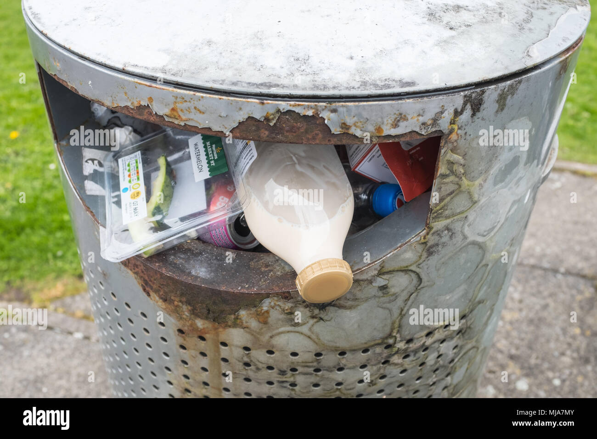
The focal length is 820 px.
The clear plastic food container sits twenty-nine inches from the camera.
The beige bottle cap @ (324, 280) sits twenty-six inches from the camera.
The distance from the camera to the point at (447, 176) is twenty-seven inches.
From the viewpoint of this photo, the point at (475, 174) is twenty-seven inches away.
